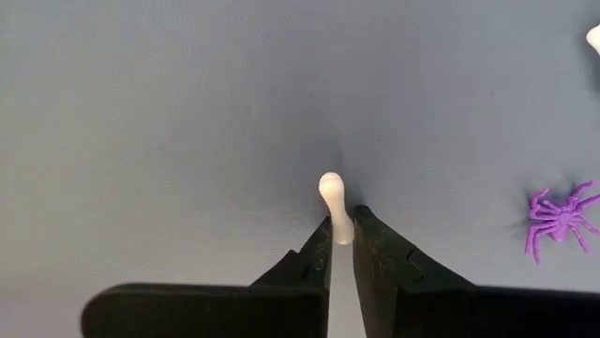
(1) Distance of point [512, 107] from the lens (metres)? Roughly is fine. Return JSON.
Solution: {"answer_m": 0.09}
(2) What distance is point [460, 59] from the camera at (metres)? Roughly is fine. Return JSON.
Solution: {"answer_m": 0.08}
(3) Could you estimate how far point [385, 149] is from the camera (metres)? Roughly is fine. Return JSON.
Solution: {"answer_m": 0.09}
(4) So is point [232, 122] further from the camera than 0.05 metres, would you say? Return JSON.
Solution: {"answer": true}
(5) From this vantage point, how far off is point [279, 71] (metres)? Roughly is fine. Return JSON.
Solution: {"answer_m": 0.08}
(6) Looking at this photo, what's the depth of point [255, 180] (metres)? Roughly is fine. Return JSON.
Solution: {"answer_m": 0.09}
